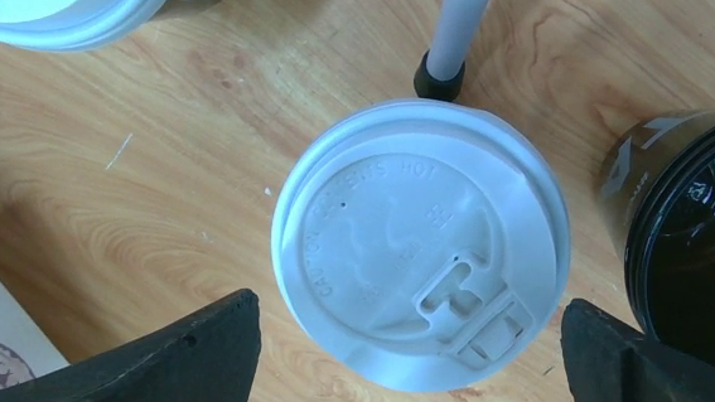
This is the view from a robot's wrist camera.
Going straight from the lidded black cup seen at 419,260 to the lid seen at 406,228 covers 10mm.
